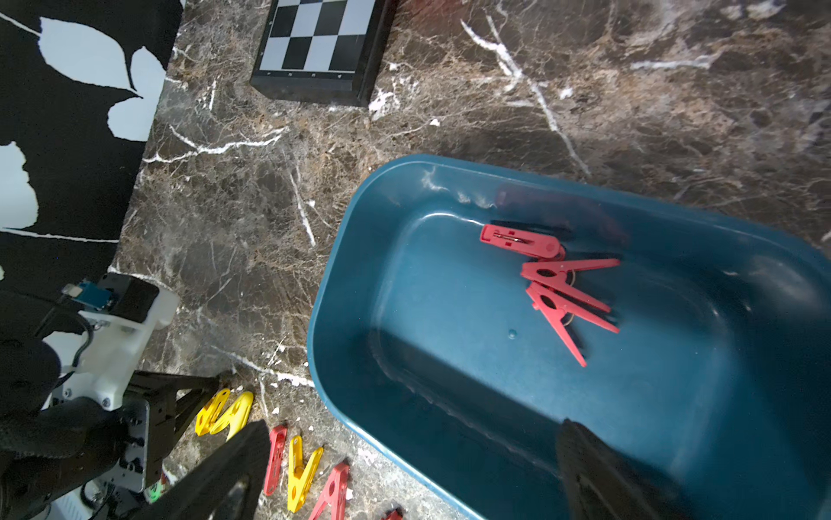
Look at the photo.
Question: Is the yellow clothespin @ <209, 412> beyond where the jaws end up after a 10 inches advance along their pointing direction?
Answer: No.

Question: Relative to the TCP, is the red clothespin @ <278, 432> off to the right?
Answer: No.

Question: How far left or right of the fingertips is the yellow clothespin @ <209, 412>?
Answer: Left by 8.3 inches.

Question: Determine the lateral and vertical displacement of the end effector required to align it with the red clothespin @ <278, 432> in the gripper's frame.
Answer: Left by 4.9 inches / down by 6.4 inches.

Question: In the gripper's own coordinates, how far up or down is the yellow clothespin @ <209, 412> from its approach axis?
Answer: Down by 6.8 inches.

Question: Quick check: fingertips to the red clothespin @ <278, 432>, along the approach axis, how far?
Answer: 4.6 inches.

